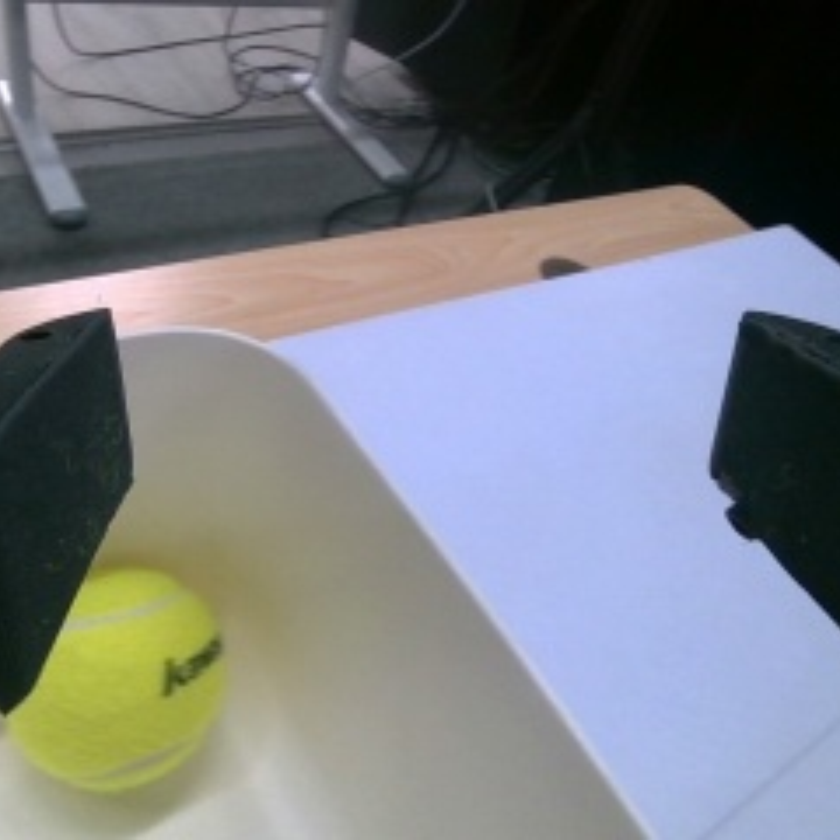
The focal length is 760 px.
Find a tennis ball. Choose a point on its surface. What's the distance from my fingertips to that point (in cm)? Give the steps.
Where the fingertips would meet: at (406, 387), depth ≈ 10.8 cm
Tennis ball: at (120, 708), depth ≈ 21.1 cm
Ahead = object depth − fingertip depth = 21.1 − 10.8 = 10.3 cm
Right of the fingertips ≈ -7.5 cm
Down from the fingertips ≈ 8.5 cm
Distance = √(ahead² + right² + down²) = √(10.3² + (-7.5)² + 8.5²) = 15.3 cm
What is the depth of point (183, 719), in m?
0.222
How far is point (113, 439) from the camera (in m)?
0.099
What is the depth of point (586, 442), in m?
0.425
